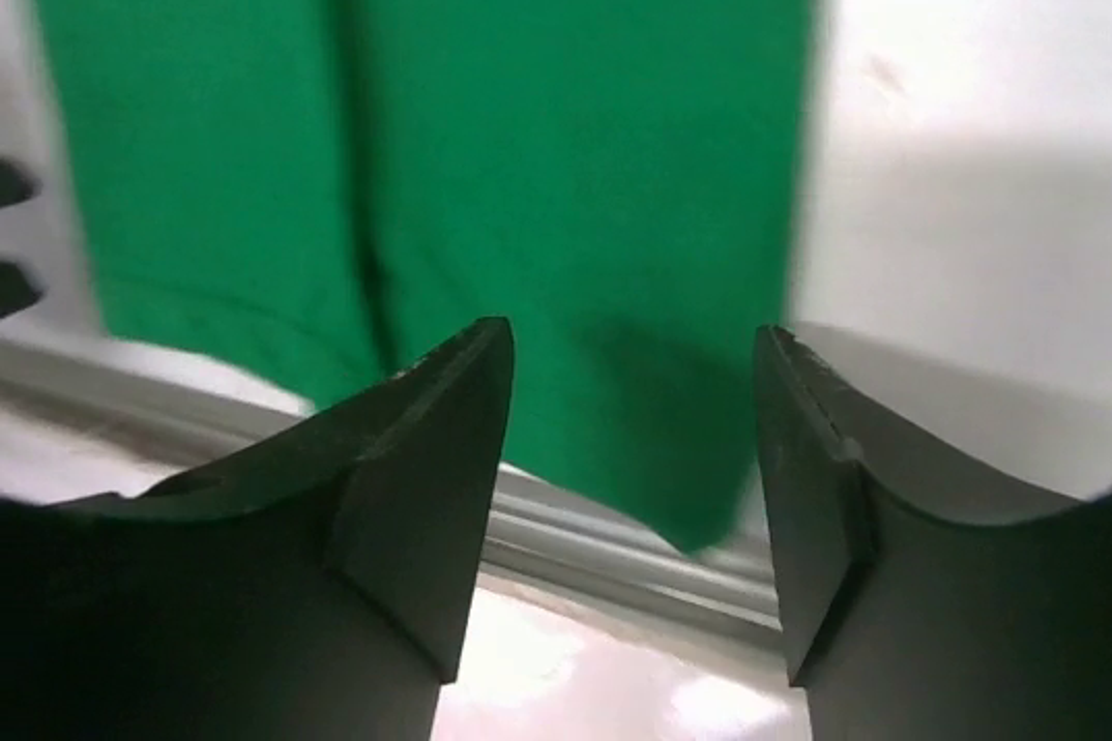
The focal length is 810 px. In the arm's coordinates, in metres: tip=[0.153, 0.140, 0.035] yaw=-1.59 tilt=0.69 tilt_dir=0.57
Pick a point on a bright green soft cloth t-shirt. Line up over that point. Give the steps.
Bright green soft cloth t-shirt: pixel (425, 36)
Going straight down, the gripper lands at: (686, 298)
Error right in the image ≈ -0.061 m
Error up in the image ≈ 0.052 m
Image right, in the arm's axes = (cos(yaw), sin(yaw)) = (cos(-1.59), sin(-1.59)) = (-0.019, -1.000)
Image up, in the arm's axes = (-sin(yaw), cos(yaw)) = (1.000, -0.019)
Move = error right × image right + error up × image up = -0.061 × (-0.019, -1.000) + 0.052 × (1.000, -0.019) = (0.053, 0.060) m
New position = tip + move = (0.153, 0.140) + (0.053, 0.060) = (0.206, 0.200) m
Length of the move = √(0.053² + 0.060²) = 0.080 m
Lined up already (within 0.02 m)? 0.080 ≥ 0.02, so no
